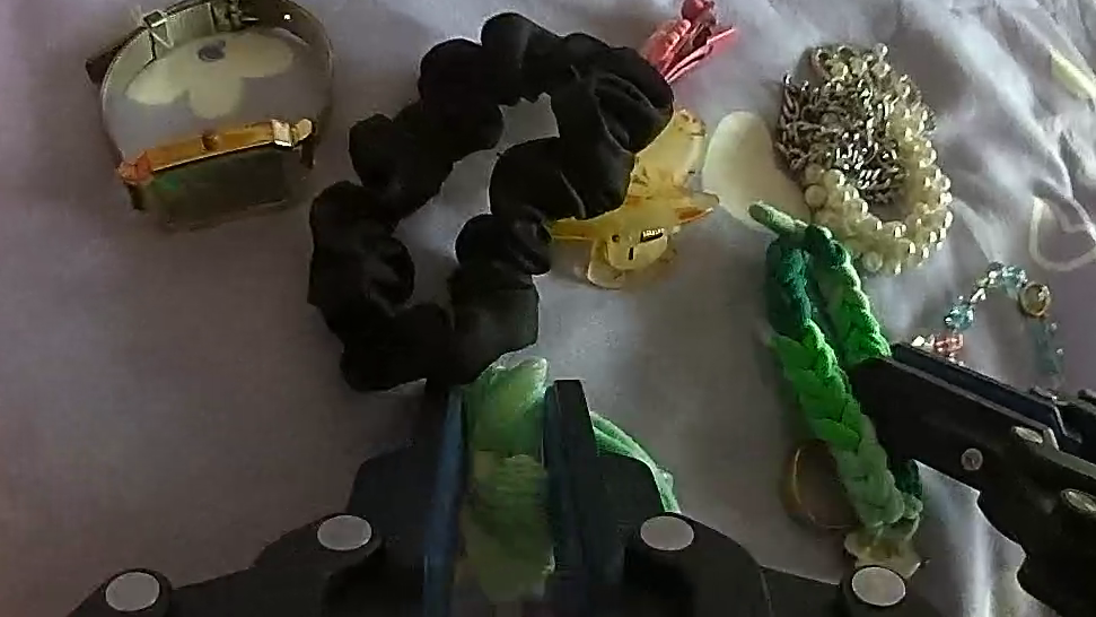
Prompt: If the image is cropped to the columns between its right edge and the black scrunchie's center, is the watch's center inside the crop?
Response: No

Prompt: Which side of the black scrunchie needs a block so the watch can't slide sideways into it, right or left, from the camera's view?
Response: Left

